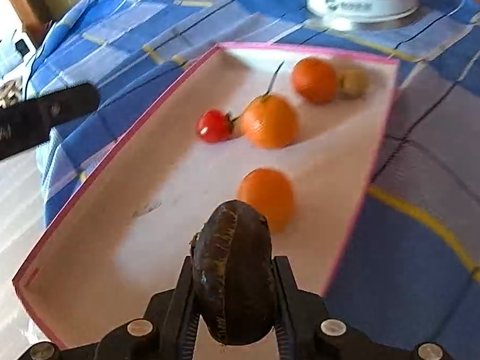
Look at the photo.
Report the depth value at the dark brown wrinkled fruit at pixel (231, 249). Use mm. 92
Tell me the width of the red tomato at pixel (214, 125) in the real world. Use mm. 28
